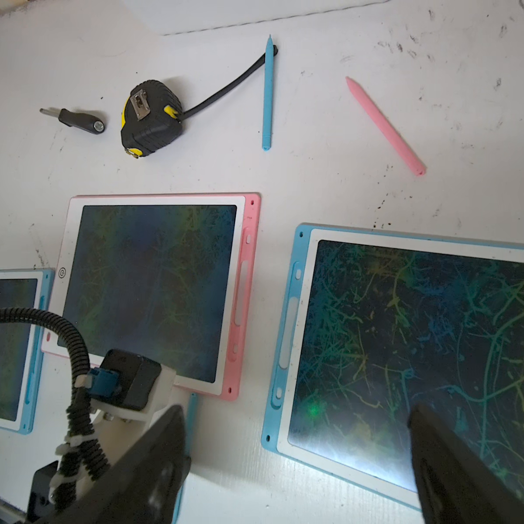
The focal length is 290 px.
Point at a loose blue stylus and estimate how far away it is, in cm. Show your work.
Position in the image: (266, 94)
Endpoints: (266, 150), (270, 36)
Size in the image = sqrt((270 - 266)^2 + (150 - 36)^2) = 114 px
Real size ≈ 11.9 cm
Distance = focal length * real size / size in the image = 290 * 11.9 / 114 = 30.3 cm
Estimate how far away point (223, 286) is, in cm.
29.2
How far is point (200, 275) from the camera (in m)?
0.30
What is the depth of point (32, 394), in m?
0.36
